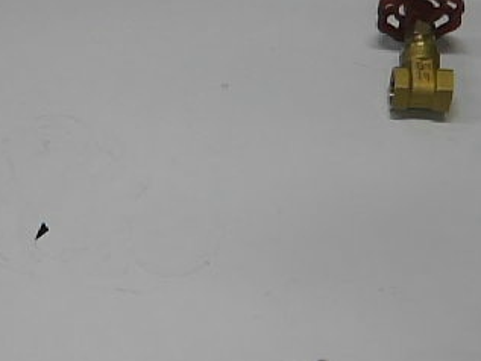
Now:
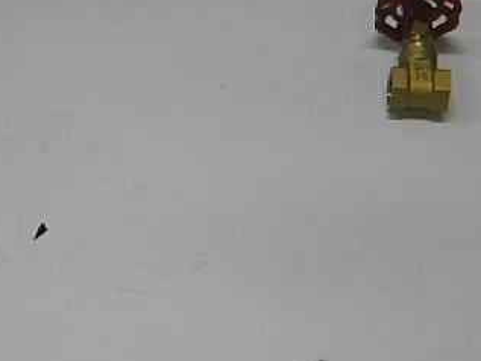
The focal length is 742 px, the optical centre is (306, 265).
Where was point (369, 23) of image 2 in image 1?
[371, 23]
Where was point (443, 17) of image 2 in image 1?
[446, 17]
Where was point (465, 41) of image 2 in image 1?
[467, 41]
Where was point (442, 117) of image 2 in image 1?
[444, 117]
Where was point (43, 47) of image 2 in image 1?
[44, 47]
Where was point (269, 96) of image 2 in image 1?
[271, 96]
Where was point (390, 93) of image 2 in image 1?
[393, 93]
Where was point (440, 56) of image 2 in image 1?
[443, 56]
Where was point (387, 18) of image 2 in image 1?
[389, 18]
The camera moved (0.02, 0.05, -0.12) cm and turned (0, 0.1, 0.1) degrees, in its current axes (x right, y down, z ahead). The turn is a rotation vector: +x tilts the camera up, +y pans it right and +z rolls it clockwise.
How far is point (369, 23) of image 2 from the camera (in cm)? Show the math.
In image 1: (371, 23)
Lens distortion: small
Without the rotation = (371, 23) rotated by (0, -0.1, -0.1) degrees = (369, 23)
Shift in x = 369 - 369 = 0 px, too small to triangulate
Depth: about 48.4 cm
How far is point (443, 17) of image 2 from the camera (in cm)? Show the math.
In image 1: (446, 17)
Lens distortion: small
Without the rotation = (446, 17) rotated by (0, -0.1, -0.1) degrees = (444, 17)
Shift in x = 444 - 443 = 1 px, too small to triangulate
Depth: about 48.0 cm
